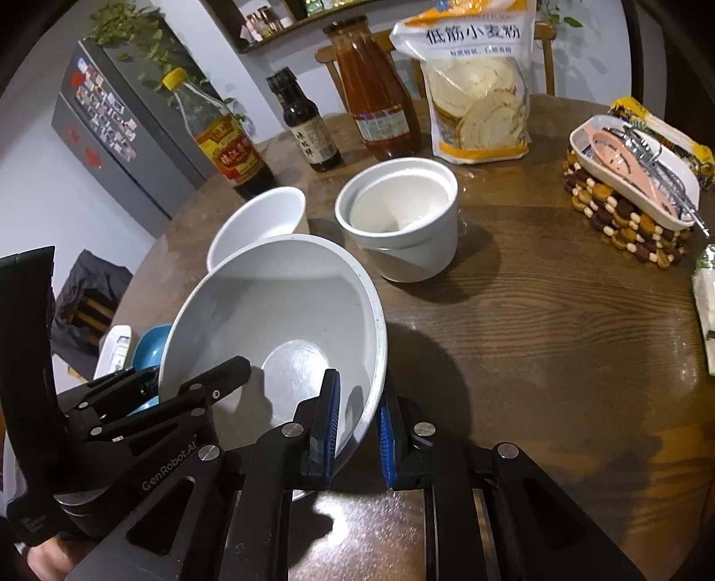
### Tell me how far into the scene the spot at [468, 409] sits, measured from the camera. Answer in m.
approximately 0.148 metres

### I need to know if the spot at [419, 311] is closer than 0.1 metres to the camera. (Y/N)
N

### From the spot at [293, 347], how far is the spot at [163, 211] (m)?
approximately 1.619 metres

